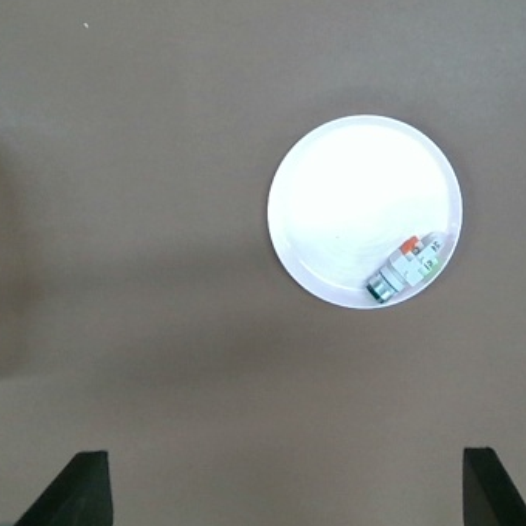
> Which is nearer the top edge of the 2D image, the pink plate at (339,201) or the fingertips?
the pink plate at (339,201)
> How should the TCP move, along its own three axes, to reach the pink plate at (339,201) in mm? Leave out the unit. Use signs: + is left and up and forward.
[-27, 50, 428]
